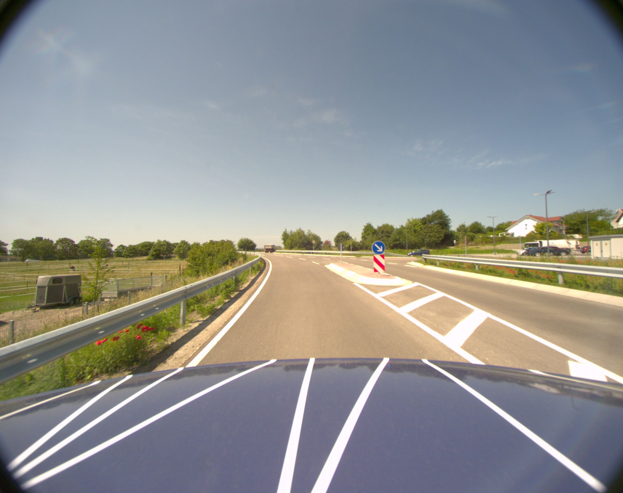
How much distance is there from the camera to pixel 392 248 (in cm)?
7508

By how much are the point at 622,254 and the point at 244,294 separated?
90.8ft

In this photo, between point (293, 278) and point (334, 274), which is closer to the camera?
point (293, 278)

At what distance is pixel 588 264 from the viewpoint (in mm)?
15236

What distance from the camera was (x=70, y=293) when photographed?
19.3 meters

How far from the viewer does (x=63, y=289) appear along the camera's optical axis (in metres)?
18.7

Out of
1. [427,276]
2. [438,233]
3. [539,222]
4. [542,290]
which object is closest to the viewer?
[542,290]

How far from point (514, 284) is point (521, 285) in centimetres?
32

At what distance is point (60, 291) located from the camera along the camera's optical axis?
18481 millimetres

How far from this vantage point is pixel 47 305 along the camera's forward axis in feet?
58.1

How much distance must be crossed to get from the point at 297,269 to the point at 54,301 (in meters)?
20.7

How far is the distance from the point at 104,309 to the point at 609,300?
65.8 ft

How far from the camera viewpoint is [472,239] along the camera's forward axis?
79.5 meters

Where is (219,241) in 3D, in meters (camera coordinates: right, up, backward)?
(-14.25, 1.12, -33.45)

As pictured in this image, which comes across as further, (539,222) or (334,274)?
(539,222)

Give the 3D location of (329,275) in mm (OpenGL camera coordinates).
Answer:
(936, -1445, -12115)

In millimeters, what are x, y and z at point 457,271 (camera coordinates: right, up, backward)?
(8567, -1321, -12975)

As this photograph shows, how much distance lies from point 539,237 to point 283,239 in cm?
7936

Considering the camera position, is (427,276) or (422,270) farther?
(422,270)

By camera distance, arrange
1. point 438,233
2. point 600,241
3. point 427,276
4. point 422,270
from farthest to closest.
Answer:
point 438,233 → point 600,241 → point 422,270 → point 427,276

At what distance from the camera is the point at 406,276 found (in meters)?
11.6

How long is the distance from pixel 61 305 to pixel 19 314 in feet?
11.2

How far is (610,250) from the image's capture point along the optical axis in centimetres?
1703
